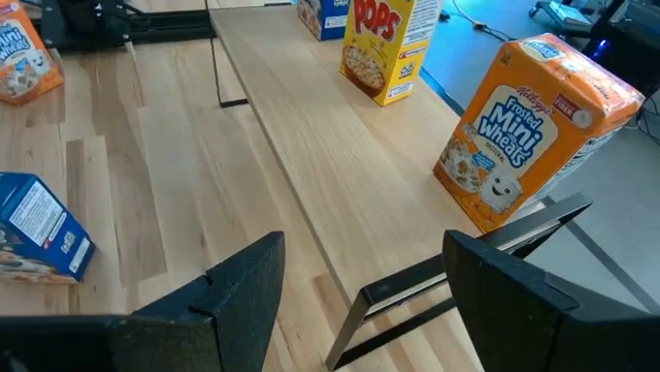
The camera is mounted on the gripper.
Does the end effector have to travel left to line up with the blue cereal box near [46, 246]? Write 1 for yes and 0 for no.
1

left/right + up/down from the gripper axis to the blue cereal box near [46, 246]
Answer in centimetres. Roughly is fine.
25 left, then 9 down

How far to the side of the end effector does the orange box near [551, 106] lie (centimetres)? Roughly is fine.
11 right

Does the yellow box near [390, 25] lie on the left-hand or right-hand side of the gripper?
right

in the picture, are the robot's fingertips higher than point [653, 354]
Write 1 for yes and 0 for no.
1

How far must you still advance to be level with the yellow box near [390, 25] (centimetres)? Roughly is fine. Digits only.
22

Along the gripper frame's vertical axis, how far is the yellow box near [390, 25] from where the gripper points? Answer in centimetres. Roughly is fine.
8 up

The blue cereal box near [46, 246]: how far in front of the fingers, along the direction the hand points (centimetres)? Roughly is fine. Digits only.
15

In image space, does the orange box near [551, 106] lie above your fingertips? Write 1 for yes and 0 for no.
1

